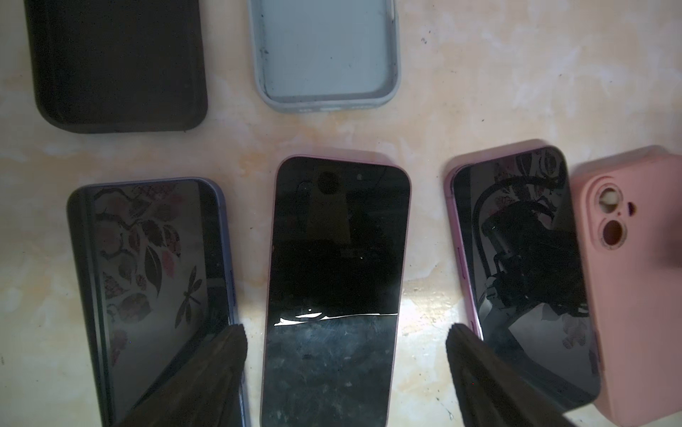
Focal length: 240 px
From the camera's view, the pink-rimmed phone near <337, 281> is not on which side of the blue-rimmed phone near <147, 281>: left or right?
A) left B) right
A

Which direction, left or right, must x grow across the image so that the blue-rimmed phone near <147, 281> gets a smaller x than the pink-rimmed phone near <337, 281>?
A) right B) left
A

